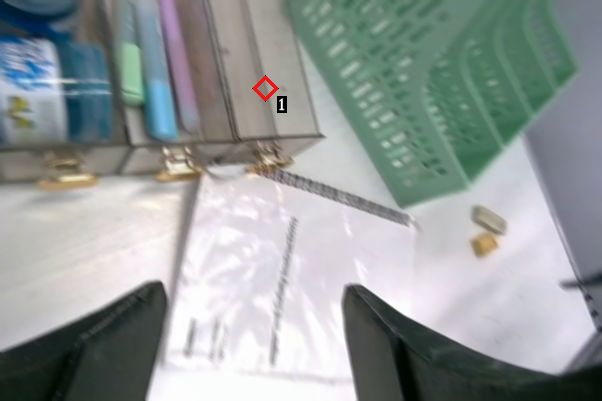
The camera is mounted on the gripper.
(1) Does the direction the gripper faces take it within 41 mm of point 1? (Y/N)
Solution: N
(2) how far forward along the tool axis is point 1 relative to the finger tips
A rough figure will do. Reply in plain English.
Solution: Point 1 is 281 mm ahead.
